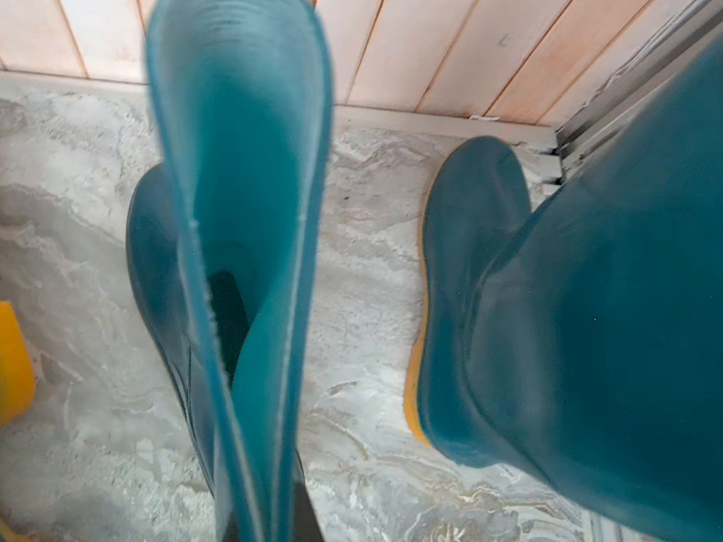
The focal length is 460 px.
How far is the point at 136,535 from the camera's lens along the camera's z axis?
11.40 inches

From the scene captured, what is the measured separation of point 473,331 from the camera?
29.5 cm

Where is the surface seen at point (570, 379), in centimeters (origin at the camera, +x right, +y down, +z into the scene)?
(8.2, 4.0, 20.6)

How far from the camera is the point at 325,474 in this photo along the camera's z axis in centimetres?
33.4

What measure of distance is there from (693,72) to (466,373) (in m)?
0.176

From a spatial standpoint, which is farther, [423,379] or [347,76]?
[347,76]

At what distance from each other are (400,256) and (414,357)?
0.078 metres

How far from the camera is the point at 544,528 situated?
37.1cm

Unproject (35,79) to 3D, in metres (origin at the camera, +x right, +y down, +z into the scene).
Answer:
(-0.290, -0.160, 0.355)

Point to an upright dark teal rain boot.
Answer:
[243,167]

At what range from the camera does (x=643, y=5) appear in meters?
0.354

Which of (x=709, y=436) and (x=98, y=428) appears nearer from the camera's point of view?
(x=709, y=436)

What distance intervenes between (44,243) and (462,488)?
36.3 centimetres

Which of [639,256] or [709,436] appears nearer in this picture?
[709,436]

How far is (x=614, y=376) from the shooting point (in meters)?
0.185

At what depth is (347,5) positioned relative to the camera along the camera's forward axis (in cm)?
33.6

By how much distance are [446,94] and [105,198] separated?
30.8 cm

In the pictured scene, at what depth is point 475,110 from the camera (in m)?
0.444
